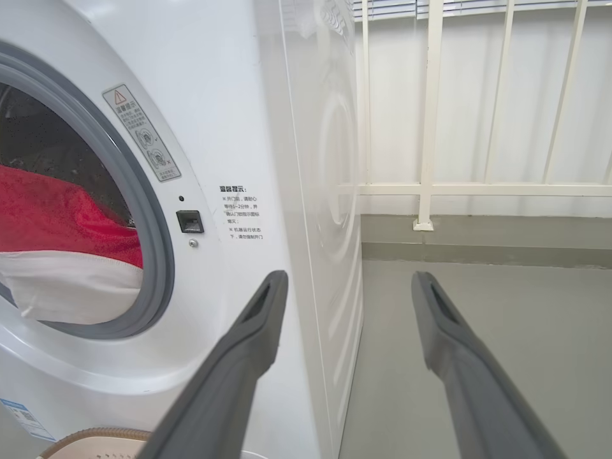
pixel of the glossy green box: not found
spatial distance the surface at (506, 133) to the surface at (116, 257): 128.3 cm
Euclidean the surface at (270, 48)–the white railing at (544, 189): 121.1 cm
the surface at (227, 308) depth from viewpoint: 32.2 cm
